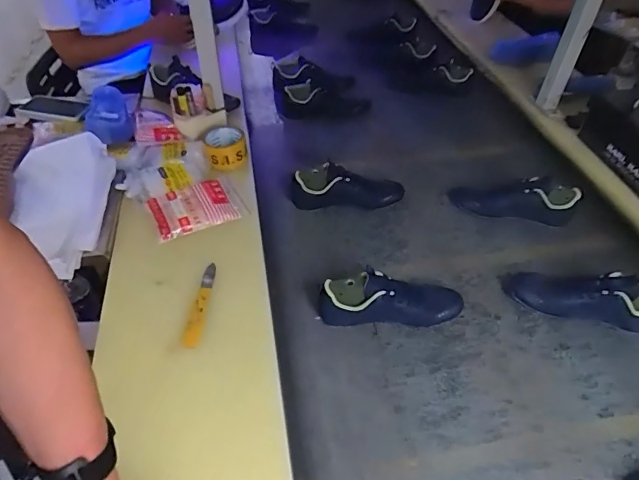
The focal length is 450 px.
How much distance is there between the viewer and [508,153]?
117.3cm

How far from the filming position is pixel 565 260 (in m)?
0.91

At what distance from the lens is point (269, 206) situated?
995 mm

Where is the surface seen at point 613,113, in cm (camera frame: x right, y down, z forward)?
(76.5, -32.9, 118.2)

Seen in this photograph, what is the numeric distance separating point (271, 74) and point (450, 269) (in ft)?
2.60

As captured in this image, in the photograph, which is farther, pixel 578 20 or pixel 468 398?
pixel 578 20

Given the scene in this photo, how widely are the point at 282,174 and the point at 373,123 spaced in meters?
0.34

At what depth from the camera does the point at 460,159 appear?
3.943 ft

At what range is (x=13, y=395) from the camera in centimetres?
34.1

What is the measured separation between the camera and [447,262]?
0.90 meters

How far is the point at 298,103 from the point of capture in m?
1.26

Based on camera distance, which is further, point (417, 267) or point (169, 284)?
point (417, 267)

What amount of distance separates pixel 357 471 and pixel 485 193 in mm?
656

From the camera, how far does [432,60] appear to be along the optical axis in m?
1.47

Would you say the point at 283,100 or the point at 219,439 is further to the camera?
the point at 283,100

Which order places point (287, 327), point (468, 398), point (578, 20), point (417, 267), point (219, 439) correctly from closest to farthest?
1. point (219, 439)
2. point (468, 398)
3. point (287, 327)
4. point (417, 267)
5. point (578, 20)

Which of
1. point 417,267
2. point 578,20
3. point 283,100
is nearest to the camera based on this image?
point 417,267

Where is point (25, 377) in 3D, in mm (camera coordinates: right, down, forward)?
(-219, 102, 338)

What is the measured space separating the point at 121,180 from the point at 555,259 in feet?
2.96

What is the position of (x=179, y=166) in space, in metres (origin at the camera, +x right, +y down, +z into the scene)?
(-0.289, -0.153, 0.938)

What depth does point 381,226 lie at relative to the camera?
0.98 metres

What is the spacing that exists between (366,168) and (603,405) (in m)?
0.77

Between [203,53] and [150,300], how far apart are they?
0.52 meters
